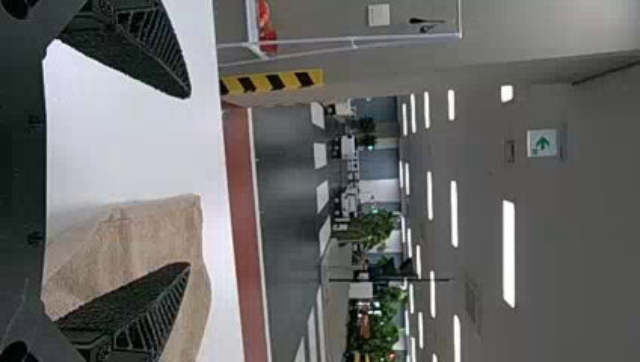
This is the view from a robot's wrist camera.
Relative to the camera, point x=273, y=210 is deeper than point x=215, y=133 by 3.2 metres.
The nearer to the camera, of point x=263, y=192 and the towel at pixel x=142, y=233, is the towel at pixel x=142, y=233.
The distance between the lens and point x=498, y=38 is 1.9 metres.
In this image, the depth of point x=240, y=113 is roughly 2.9 metres.
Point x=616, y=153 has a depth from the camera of 2.2 metres.
